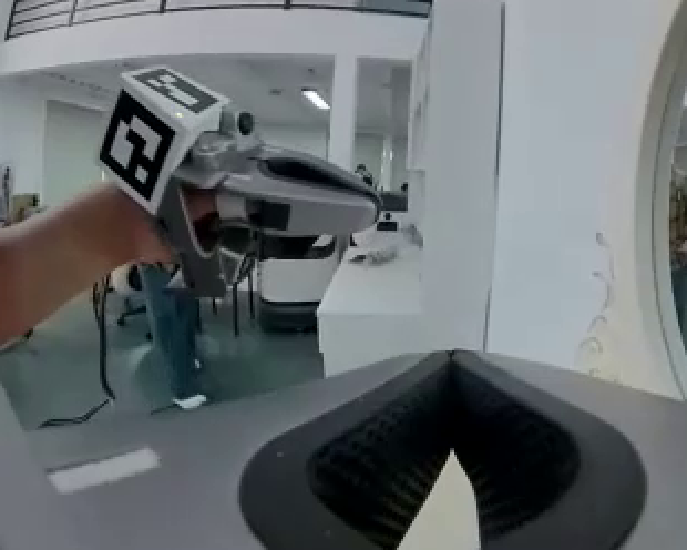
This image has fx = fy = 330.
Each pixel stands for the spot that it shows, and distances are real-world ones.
Between the point at [262, 327] and the point at [295, 96], how far is it? Answer in a sentence.
Answer: The point at [295, 96] and the point at [262, 327] sit about 3.4 m from each other.
Compute the depth of the point at [464, 231] in camera coordinates. Answer in a sentence.
Answer: The point at [464, 231] appears at a camera distance of 1.1 m.
Camera-to-point at [561, 125] range? Answer in a sentence.
Answer: From where the picture was taken, the point at [561, 125] is about 0.5 m away.
How far apart, point to point, are the point at [271, 347] and the point at [561, 125]? Answer in a sentence.
Answer: The distance from the point at [271, 347] to the point at [561, 125] is 2.5 m.
